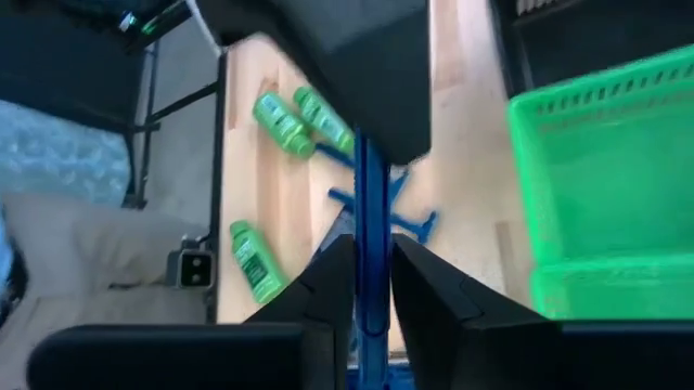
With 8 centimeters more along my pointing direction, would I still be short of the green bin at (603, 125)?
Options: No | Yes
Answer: Yes
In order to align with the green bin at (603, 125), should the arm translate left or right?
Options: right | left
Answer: right
